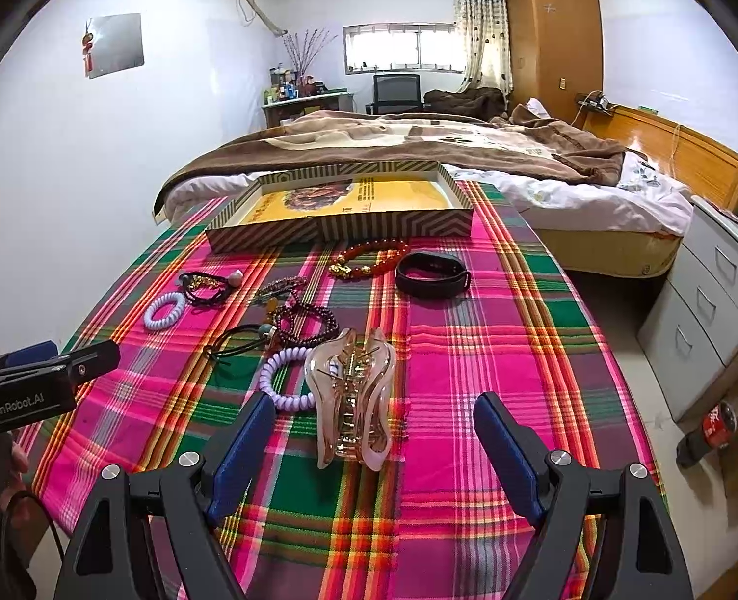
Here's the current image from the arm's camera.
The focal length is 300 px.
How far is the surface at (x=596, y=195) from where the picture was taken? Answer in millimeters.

638 mm

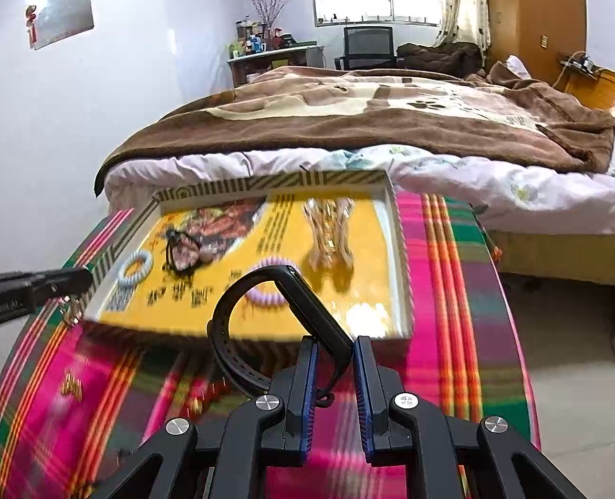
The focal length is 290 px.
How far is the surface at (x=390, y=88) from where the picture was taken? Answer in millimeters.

1066 mm

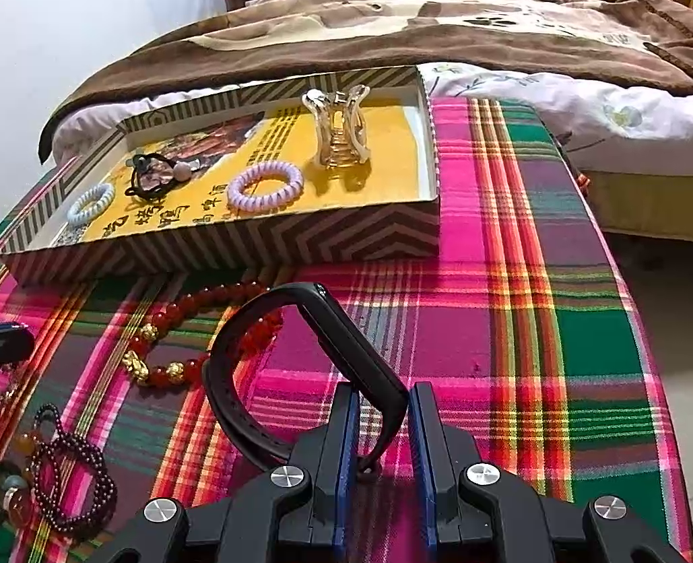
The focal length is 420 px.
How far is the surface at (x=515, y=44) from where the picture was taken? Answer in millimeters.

704 mm

